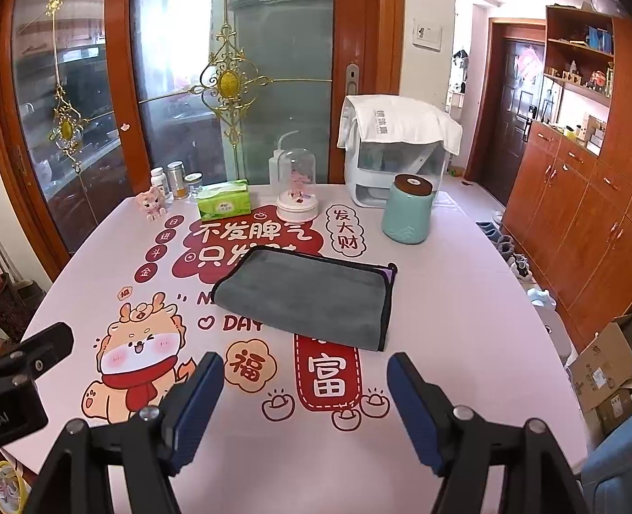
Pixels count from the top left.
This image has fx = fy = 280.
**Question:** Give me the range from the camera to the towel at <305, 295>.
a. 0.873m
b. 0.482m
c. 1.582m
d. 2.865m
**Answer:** b

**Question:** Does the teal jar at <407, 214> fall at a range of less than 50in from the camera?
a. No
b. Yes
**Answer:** b

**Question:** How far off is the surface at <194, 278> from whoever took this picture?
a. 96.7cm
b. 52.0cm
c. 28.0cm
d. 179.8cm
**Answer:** b

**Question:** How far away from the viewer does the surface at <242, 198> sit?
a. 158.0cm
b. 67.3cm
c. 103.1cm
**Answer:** b

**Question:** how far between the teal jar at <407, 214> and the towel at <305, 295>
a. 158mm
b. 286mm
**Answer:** b

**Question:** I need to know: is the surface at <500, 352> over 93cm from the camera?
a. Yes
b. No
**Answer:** b

